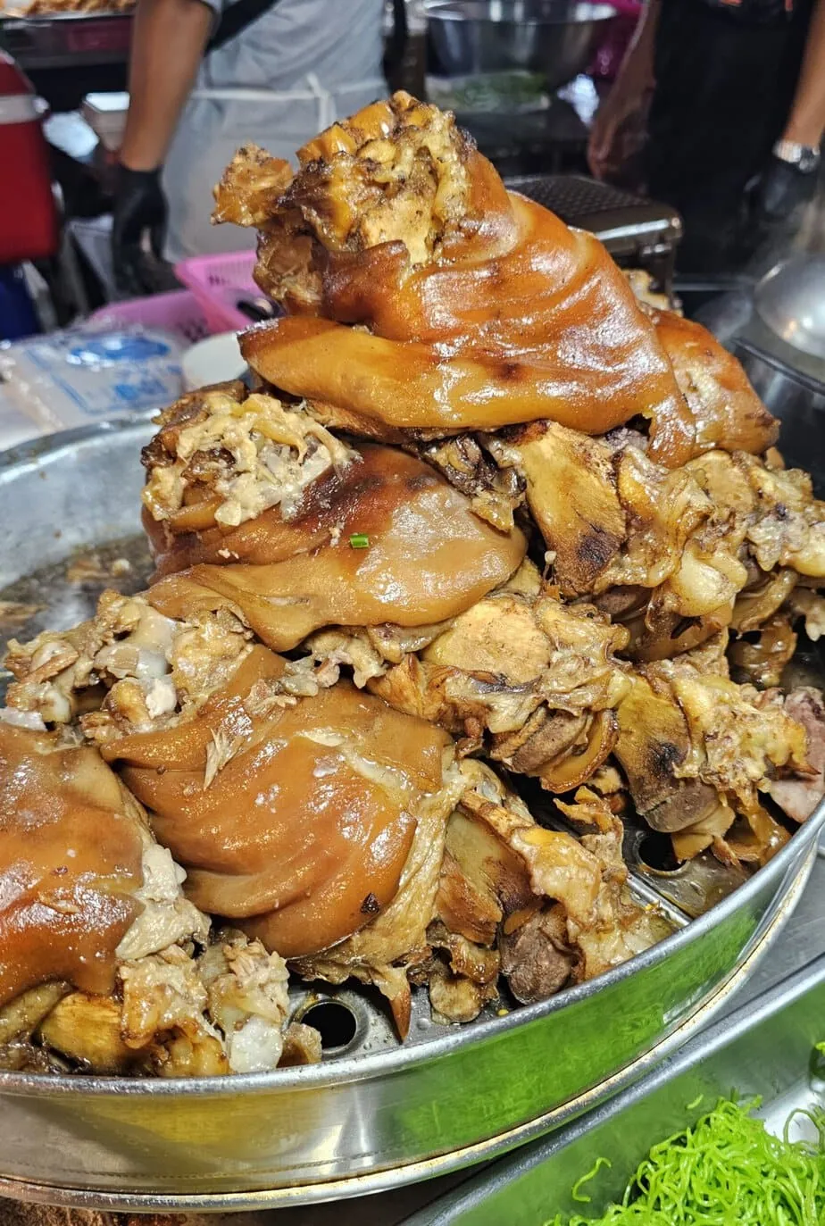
The depth of the black glove at pixel (135, 226) is 1.80 m.
